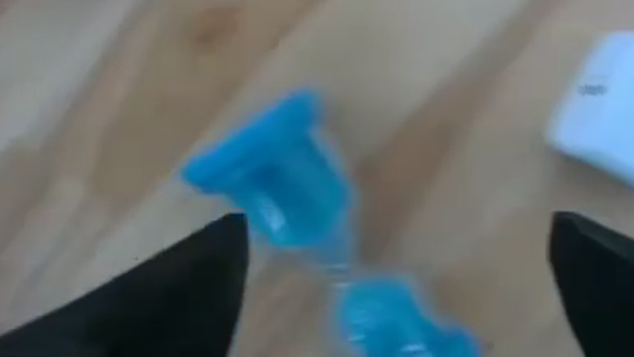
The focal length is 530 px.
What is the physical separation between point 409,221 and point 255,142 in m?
0.067

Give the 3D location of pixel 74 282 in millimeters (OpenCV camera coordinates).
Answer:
(-81, 34, 186)

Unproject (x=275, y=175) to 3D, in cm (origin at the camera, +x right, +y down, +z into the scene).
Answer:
(-1.1, -0.1, 14.0)

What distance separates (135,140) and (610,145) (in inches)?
5.60

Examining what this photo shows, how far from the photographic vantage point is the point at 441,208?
0.175 metres

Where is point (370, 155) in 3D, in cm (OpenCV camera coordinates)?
(1.7, -0.8, 17.1)

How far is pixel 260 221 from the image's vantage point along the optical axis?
0.149m

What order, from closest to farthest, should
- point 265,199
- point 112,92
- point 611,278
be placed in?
point 611,278
point 265,199
point 112,92

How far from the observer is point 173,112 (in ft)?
0.556

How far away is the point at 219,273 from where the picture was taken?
90 millimetres

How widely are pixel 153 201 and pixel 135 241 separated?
1.5 centimetres

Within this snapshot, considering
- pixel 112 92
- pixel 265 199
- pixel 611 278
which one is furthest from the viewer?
pixel 112 92

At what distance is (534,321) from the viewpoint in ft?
0.608

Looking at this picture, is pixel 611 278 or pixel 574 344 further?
pixel 574 344

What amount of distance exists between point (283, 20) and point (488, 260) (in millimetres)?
104

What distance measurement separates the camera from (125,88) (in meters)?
0.168

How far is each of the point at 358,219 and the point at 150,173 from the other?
69 mm

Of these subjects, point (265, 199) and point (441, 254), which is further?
point (441, 254)

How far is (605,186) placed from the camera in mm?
172

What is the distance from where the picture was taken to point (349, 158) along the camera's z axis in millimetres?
171

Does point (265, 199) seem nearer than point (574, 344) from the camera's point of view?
Yes

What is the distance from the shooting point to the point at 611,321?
84 millimetres

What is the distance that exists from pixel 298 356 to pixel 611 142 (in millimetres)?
124
